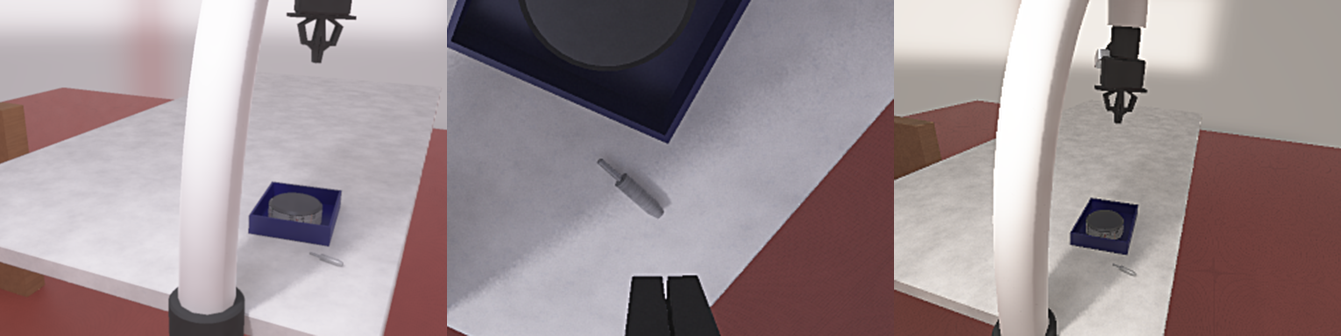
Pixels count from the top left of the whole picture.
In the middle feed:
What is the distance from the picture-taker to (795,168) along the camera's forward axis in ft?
1.354

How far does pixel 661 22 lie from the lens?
0.328 meters

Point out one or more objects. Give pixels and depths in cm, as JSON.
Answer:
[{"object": "plug", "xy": [634, 191], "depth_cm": 40.3}]

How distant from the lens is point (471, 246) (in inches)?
16.81

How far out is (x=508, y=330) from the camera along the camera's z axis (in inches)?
18.13

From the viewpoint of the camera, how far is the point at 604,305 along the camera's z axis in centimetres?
45.4

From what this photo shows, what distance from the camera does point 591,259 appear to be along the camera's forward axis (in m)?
0.436

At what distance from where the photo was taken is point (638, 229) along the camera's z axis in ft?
1.402

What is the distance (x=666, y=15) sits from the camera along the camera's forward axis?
12.84 inches
